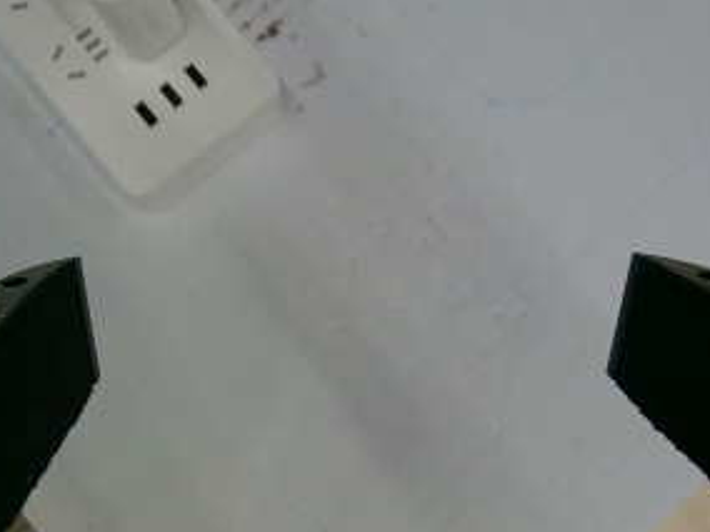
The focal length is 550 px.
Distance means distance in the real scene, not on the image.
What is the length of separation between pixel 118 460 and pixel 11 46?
7.68 inches

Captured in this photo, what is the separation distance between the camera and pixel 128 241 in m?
0.25

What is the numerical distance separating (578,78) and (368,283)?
0.15 metres

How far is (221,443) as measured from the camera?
250 millimetres

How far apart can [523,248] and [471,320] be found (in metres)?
0.05

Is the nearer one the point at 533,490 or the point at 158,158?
the point at 158,158

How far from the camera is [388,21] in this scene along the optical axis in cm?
28.6

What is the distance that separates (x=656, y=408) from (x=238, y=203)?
0.21 metres

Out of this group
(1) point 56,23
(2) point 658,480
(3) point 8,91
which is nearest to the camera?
(1) point 56,23

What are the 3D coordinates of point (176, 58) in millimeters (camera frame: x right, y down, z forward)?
(-80, -93, 238)

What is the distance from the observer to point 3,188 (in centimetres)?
24.8

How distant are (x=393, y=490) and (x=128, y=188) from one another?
186 millimetres

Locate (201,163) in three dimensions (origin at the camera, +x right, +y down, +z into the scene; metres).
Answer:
(-0.070, -0.047, 0.243)

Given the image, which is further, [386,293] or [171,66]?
[386,293]

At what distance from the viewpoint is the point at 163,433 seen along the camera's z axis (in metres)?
0.25

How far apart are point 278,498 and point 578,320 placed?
0.562ft

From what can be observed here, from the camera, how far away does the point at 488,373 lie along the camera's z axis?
0.27m

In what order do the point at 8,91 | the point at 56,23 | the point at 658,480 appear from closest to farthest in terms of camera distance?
the point at 56,23 → the point at 8,91 → the point at 658,480

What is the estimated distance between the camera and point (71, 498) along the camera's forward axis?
9.30 inches

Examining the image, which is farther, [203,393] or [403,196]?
[403,196]

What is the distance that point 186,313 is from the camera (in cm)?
25.4

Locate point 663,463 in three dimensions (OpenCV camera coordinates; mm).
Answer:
(151, 98, 282)

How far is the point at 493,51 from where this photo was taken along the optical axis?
29.3cm
